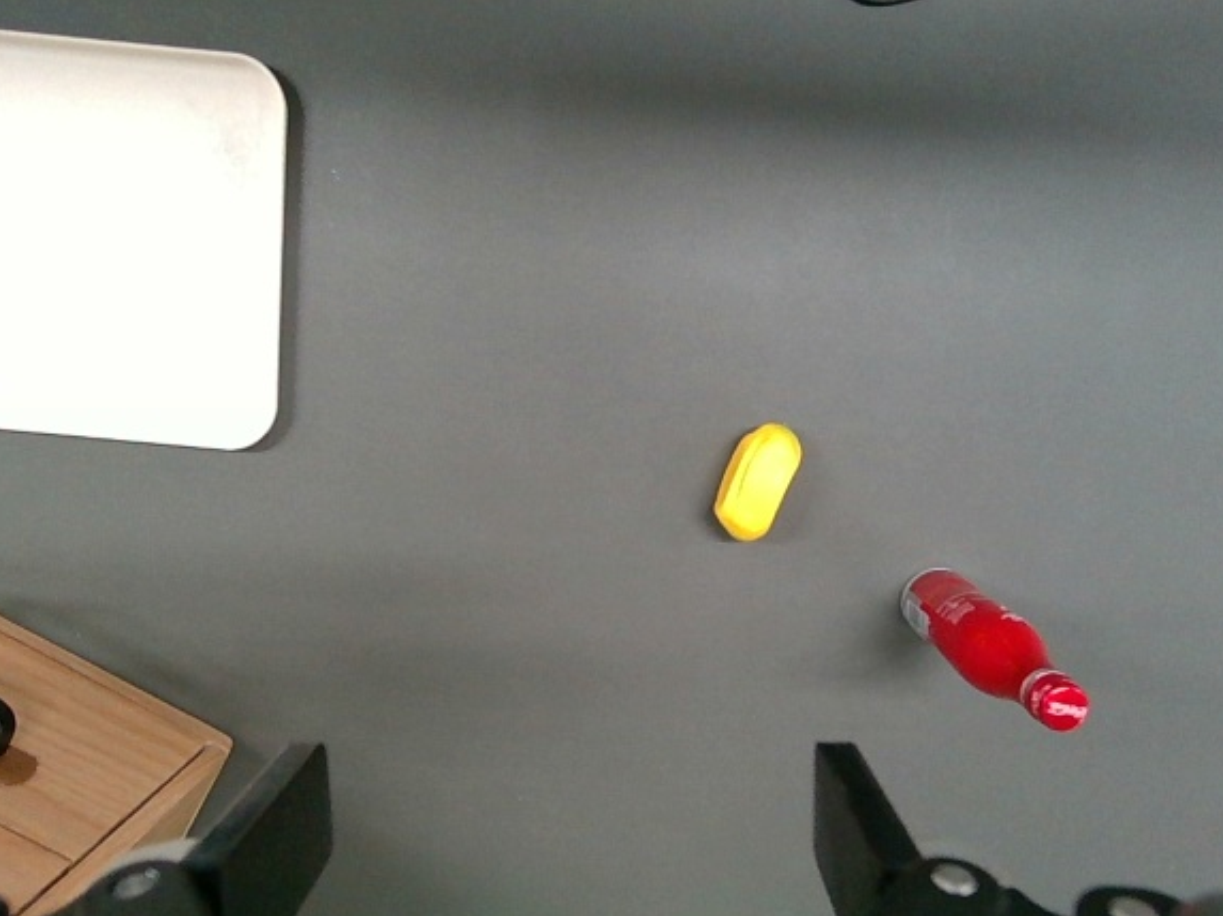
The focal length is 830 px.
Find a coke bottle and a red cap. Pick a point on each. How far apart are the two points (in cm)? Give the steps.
Coke bottle: pixel (995, 648), depth ≈ 47.7 cm
Red cap: pixel (1057, 701), depth ≈ 42.8 cm
Difference across the image ≈ 2.0 cm
Depth difference = 47.7 - 42.8 = 4.9 cm
Straight-line distance = √(difference across the image² + depth difference²) = √(2.0² + 4.9²) = 5.3 cm
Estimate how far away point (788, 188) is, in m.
0.57
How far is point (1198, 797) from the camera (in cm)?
63.9
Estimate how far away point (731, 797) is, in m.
0.63
